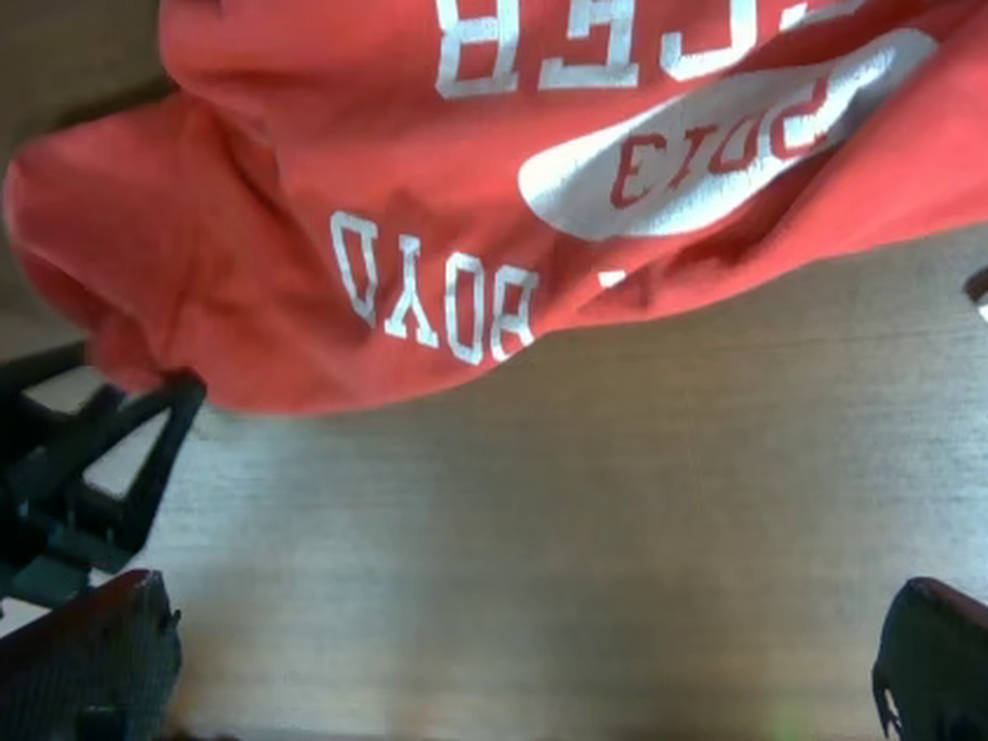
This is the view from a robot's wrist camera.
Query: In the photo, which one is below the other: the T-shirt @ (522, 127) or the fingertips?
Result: the fingertips
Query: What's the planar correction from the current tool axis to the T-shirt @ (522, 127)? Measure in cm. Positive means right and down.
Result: [-0.4, -2.5]
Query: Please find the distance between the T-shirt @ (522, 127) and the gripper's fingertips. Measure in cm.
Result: 21.2
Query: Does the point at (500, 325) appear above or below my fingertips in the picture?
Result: above
